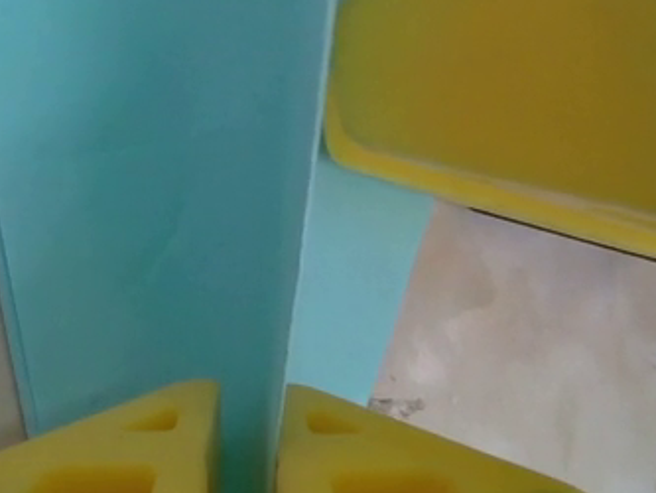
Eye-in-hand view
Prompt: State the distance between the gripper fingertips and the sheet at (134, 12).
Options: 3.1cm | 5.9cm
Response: 5.9cm

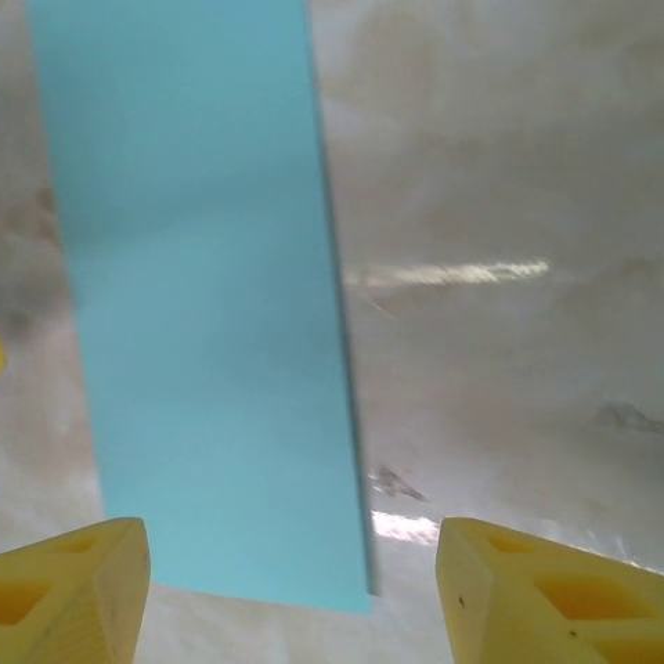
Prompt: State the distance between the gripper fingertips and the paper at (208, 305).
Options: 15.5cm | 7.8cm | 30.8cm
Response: 7.8cm

